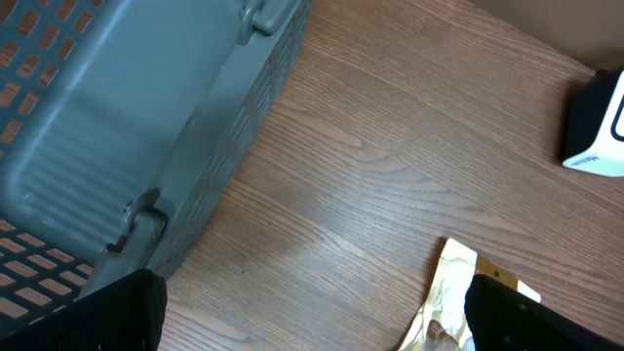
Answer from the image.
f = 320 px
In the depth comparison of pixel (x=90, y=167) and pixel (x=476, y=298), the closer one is pixel (x=476, y=298).
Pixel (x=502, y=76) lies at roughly 44.0 centimetres from the camera.
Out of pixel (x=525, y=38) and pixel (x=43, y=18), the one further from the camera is pixel (x=525, y=38).
